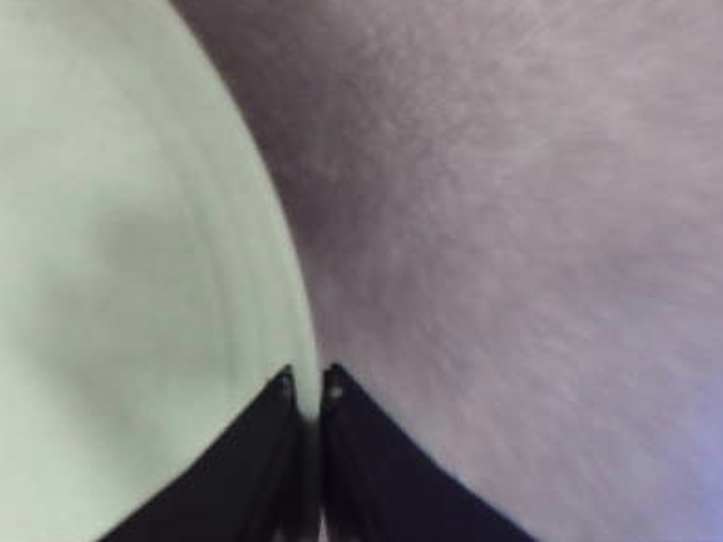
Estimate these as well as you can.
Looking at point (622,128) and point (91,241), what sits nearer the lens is point (91,241).
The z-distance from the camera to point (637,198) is 22.7 cm.
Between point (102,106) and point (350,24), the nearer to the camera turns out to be point (102,106).
